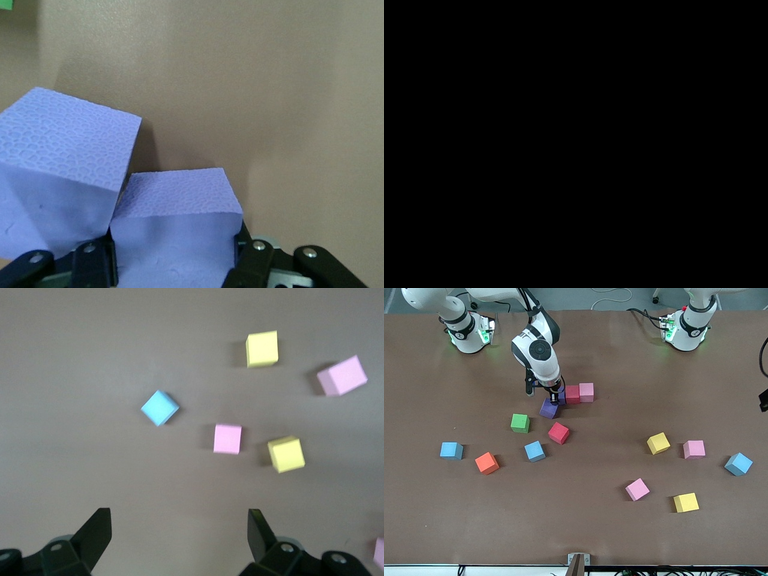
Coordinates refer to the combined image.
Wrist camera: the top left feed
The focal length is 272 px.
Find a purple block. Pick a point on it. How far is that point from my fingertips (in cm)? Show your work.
Where the fingertips would meet: pixel (179, 219), depth ≈ 16.4 cm
Purple block: pixel (177, 232), depth ≈ 11.8 cm
Forward = object depth - fingertip depth = 11.8 - 16.4 = -4.6 cm
Right of the fingertips ≈ 0.2 cm
Down from the fingertips ≈ -1.1 cm
Total distance = sqrt(forward^2 + right^2 + down^2) = sqrt((-4.6)^2 + 0.2^2 + (-1.1)^2) = 4.7 cm
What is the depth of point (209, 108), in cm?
17.7
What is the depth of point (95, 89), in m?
0.169
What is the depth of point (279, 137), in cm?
18.4
